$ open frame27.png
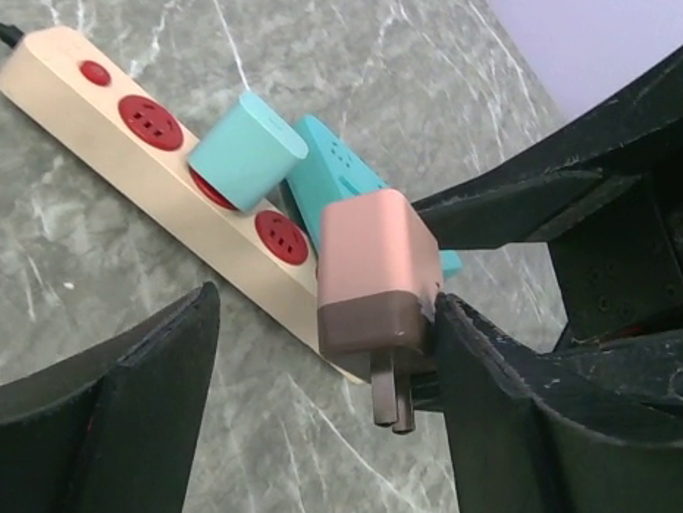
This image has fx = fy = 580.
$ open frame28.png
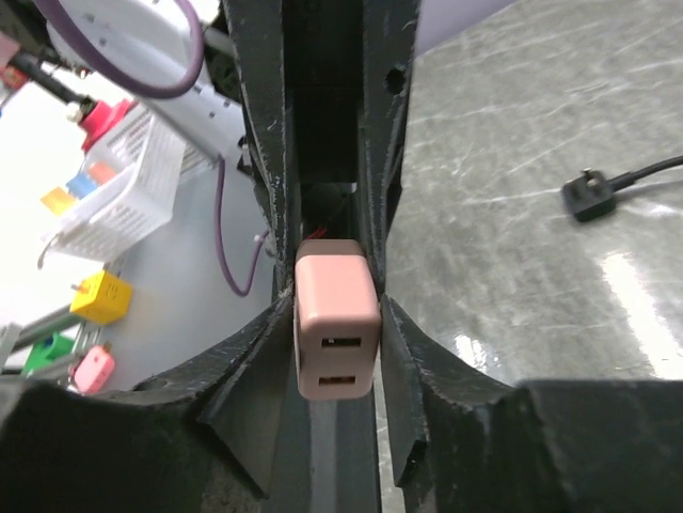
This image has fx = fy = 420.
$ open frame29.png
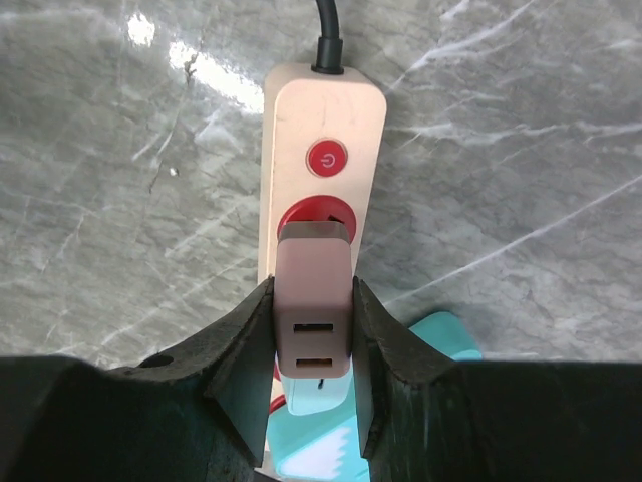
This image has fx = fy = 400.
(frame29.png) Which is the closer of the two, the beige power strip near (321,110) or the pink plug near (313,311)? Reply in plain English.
The pink plug is closest.
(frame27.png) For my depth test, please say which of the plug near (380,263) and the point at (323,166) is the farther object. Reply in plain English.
The point at (323,166) sits farther back.
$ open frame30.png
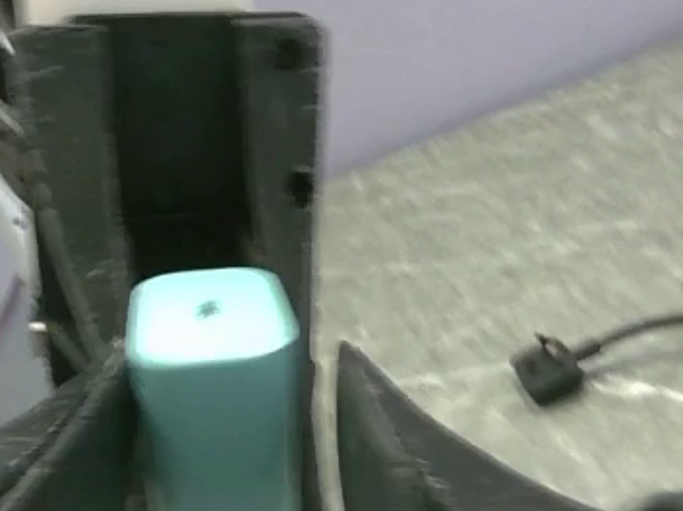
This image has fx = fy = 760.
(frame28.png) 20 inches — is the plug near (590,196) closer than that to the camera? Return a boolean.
true
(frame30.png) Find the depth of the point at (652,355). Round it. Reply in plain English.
Approximately 19 inches.
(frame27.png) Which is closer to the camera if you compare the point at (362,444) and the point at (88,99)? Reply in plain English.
The point at (88,99), it seems.
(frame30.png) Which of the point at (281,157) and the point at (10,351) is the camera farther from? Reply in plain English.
The point at (10,351), I'd say.
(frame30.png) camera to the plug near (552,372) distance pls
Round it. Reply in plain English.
Around 19 inches.
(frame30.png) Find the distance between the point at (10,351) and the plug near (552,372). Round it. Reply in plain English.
Close to 20 inches.
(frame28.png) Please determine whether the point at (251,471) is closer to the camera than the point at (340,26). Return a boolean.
true
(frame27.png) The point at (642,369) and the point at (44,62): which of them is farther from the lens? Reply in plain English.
The point at (44,62) is deeper.
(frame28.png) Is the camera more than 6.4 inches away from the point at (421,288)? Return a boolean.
true
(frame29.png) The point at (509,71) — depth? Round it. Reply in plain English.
Estimated at 7 inches.
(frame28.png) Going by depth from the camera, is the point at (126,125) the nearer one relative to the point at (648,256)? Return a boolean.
false
